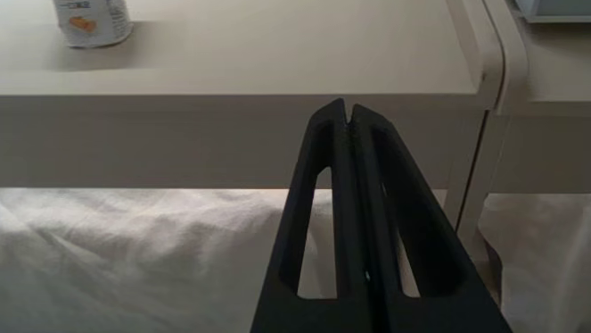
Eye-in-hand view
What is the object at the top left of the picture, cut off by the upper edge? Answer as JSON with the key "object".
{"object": "white can or cup-like container with an orange marking"}
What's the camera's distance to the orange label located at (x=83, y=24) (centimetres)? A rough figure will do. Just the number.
42
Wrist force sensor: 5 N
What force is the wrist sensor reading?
5 N
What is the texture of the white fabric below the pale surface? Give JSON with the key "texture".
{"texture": "wrinkled"}
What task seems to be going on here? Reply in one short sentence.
The robot seems to be moving its closed gripper near a piece of pale furniture, perhaps to reach for something on it.
